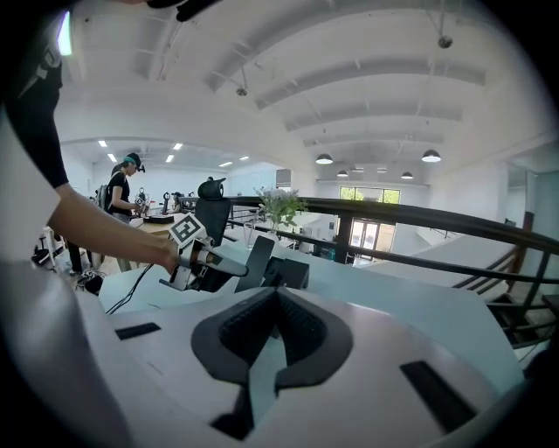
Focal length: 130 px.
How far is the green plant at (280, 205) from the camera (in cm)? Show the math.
True span ≈ 17.1 cm
Opposite edges: (264, 209), (303, 201)
Span in pixels = √((303 - 264)² + (209 - 201)²) = 40 px
Depth = focal length · true span / span in pixels = 130 · 17.1 / 40 = 55.6 cm
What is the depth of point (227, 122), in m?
2.864
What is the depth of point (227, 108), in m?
2.700
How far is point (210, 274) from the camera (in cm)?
26.1
